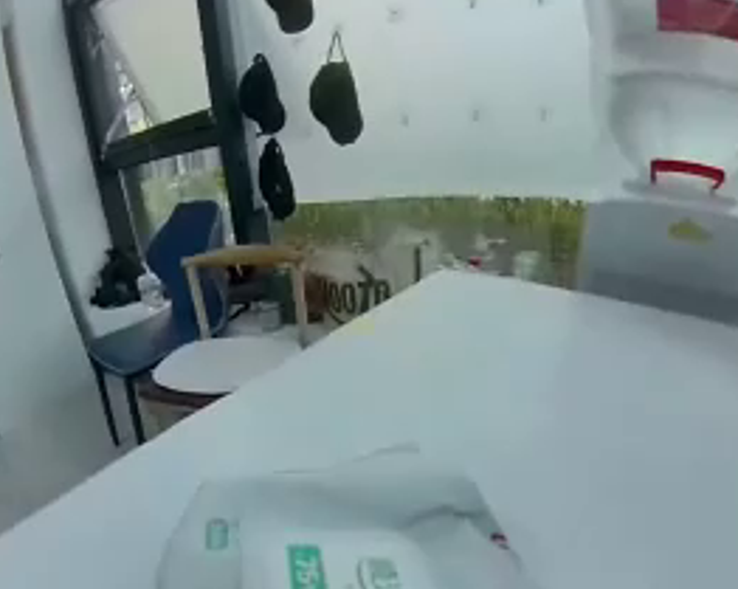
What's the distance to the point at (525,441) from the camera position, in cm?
23.8 centimeters
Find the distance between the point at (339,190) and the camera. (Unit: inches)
58.2 inches
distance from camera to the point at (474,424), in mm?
256 millimeters
